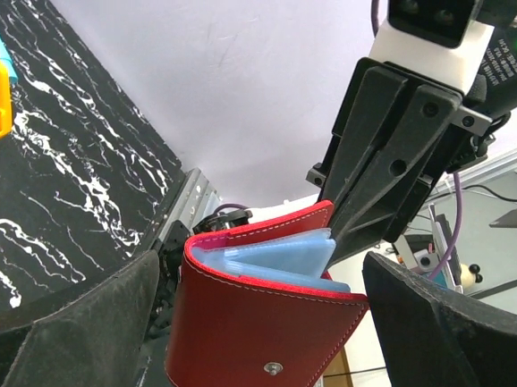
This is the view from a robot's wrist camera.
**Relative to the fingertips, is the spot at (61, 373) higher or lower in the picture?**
Lower

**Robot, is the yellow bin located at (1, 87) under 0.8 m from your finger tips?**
Yep

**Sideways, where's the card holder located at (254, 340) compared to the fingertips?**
Left 0.002 m

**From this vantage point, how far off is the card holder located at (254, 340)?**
0.131 m

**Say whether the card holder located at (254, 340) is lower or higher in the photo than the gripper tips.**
Lower

